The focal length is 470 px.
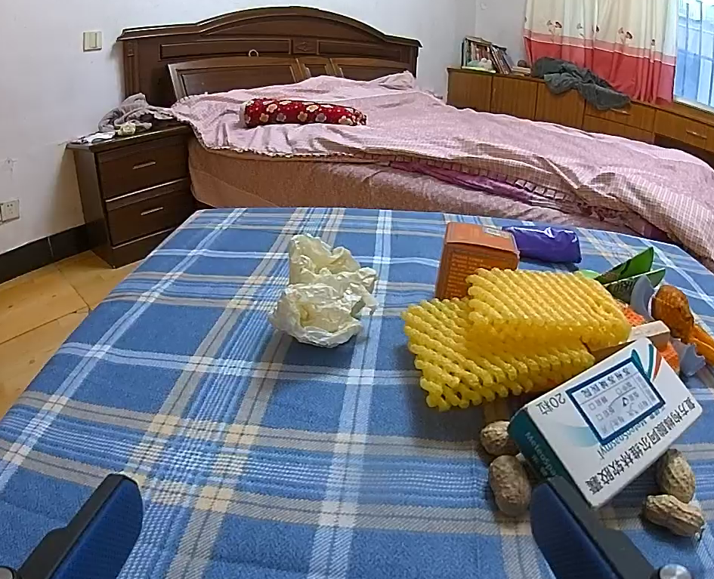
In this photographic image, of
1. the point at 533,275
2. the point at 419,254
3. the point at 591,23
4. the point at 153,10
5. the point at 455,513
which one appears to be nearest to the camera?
the point at 455,513

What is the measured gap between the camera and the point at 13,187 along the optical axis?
151.8 centimetres

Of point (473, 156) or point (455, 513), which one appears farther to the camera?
point (473, 156)

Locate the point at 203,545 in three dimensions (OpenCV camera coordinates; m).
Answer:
(-0.053, 0.088, 0.137)

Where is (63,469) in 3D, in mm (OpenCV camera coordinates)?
(-127, 74, 160)

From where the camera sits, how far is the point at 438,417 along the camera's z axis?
0.202 m

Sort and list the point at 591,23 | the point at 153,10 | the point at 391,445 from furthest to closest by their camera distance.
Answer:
the point at 591,23, the point at 153,10, the point at 391,445

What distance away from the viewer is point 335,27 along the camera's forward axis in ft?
8.100

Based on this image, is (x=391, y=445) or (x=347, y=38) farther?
(x=347, y=38)

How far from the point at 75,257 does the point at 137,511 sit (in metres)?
2.078

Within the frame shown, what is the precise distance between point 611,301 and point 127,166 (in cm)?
176.4

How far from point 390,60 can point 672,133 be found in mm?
1966

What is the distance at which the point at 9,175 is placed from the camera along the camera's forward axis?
148.7cm

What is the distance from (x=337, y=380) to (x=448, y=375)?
0.196 feet

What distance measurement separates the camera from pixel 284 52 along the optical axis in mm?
2286

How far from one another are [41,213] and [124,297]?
183.1 centimetres

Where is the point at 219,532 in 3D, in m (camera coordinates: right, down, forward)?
(-0.049, 0.085, 0.142)

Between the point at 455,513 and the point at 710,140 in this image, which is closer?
the point at 455,513

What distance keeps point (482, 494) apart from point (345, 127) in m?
1.440

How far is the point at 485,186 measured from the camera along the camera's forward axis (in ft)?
3.383

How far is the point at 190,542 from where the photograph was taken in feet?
0.451

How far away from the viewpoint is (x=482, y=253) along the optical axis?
0.257m

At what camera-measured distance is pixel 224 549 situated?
5.36 inches
